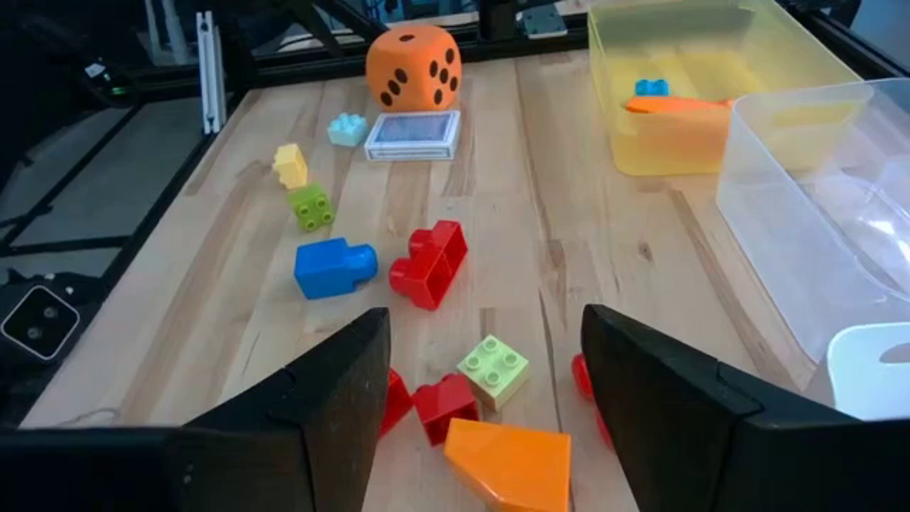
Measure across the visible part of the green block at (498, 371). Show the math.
Physical size ≈ 3.6 cm
Edges: (475, 348), (517, 390)
Size in the image = sqrt((517 - 475)^2 + (390 - 348)^2) = 59 px
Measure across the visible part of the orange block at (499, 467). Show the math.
Physical size ≈ 6.0 cm
Edges: (448, 461), (570, 476)
Size in the image = sqrt((570 - 448)^2 + (476 - 461)^2) = 123 px
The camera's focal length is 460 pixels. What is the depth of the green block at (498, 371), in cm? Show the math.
Distance = focal length * physical size / size in the image = 460 * 3.6 / 59 = 28.1 cm
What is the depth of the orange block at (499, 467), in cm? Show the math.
Distance = focal length * physical size / size in the image = 460 * 6.0 / 123 = 22.4 cm
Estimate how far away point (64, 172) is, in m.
2.63
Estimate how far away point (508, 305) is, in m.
0.33
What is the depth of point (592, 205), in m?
0.40
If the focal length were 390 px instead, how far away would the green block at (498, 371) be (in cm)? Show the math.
Distance = focal length * physical size / size in the image = 390 * 3.6 / 59 = 23.8 cm
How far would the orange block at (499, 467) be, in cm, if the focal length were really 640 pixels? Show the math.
Distance = focal length * physical size / size in the image = 640 * 6.0 / 123 = 31.2 cm
